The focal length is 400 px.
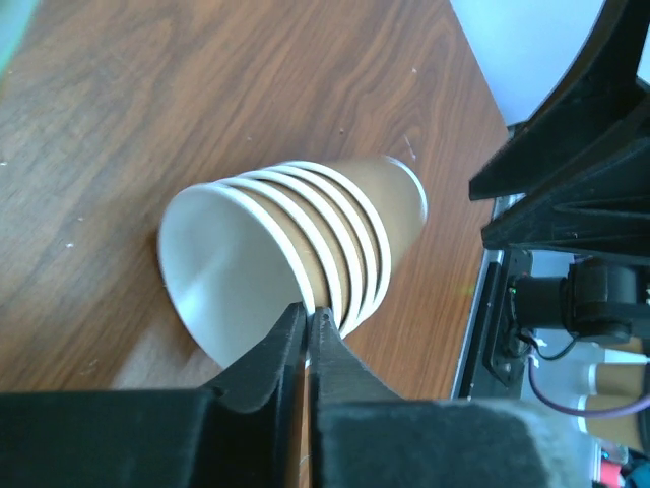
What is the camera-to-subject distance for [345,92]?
30.3 cm

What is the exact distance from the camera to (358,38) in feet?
1.054

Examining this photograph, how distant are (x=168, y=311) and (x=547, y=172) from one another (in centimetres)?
21.3

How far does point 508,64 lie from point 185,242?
21.98 inches

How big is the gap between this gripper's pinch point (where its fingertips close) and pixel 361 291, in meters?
0.024

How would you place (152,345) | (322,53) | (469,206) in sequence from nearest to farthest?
(152,345) → (322,53) → (469,206)

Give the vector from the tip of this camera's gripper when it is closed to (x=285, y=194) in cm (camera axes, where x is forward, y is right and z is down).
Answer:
(0.7, -1.0, -4.5)

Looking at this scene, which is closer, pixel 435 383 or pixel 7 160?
pixel 7 160

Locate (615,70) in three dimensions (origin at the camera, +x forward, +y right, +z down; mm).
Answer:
(182, 132, -82)

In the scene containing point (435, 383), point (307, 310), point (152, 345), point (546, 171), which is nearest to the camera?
point (307, 310)

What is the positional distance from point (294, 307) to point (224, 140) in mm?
126

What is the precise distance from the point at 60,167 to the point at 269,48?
5.82 inches

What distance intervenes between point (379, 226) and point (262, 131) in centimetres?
11.1

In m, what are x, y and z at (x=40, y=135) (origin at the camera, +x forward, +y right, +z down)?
(0.158, -0.118, -0.045)

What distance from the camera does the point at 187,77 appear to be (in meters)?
0.207

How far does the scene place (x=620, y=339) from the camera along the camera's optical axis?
15.29 inches

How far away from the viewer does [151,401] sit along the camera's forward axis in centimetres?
3.3

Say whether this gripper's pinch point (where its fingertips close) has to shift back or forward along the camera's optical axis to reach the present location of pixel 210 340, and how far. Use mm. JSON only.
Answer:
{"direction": "forward", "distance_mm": 39}

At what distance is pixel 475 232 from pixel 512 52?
27.8 cm

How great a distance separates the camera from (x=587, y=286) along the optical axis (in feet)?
1.340

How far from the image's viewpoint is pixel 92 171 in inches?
6.73

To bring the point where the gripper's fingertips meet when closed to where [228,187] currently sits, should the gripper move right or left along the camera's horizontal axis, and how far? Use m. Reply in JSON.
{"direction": "left", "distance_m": 0.032}

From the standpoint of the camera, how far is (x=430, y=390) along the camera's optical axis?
35.7cm

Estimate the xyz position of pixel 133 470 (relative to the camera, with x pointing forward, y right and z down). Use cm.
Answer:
(3.0, -1.5, 1.7)

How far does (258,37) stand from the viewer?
9.64 inches

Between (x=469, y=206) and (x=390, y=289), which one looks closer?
(x=390, y=289)

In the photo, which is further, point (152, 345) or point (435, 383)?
point (435, 383)
